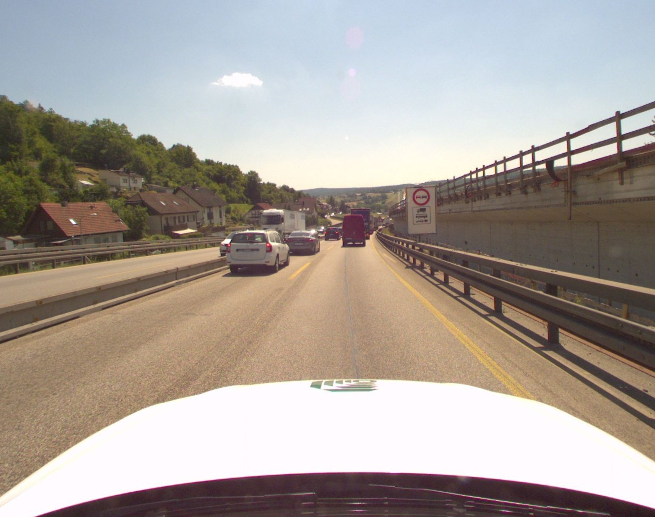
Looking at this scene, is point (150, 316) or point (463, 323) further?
point (150, 316)

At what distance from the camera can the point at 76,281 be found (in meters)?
13.4

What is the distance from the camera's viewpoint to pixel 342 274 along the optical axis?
45.3 feet

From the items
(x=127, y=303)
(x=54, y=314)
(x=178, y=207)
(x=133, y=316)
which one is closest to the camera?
(x=54, y=314)

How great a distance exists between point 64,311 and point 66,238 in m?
56.5

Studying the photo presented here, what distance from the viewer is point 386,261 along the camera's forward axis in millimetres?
19241

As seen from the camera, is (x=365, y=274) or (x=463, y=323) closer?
(x=463, y=323)

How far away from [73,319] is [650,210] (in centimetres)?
1312

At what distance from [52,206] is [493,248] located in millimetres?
58211

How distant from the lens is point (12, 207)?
55.8 metres

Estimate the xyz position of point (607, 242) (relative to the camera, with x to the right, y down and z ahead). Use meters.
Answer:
(8.92, -0.53, 12.67)

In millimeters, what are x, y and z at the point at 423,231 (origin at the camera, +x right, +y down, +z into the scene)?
(4056, -1150, 16952)

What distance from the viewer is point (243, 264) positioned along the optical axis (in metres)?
13.5

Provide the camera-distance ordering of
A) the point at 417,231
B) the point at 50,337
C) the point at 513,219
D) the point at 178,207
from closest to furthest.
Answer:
the point at 50,337 < the point at 417,231 < the point at 513,219 < the point at 178,207

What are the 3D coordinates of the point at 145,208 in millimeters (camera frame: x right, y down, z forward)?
(-29741, -8254, 67233)

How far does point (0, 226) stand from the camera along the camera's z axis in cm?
5522

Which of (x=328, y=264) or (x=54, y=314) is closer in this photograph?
(x=54, y=314)

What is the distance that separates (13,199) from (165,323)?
63.9 meters

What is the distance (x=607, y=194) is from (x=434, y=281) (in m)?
5.31

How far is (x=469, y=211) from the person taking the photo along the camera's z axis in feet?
76.9

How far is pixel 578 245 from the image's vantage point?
46.8 ft

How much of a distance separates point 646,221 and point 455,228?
19.9 meters

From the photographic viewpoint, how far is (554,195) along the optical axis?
1364 cm
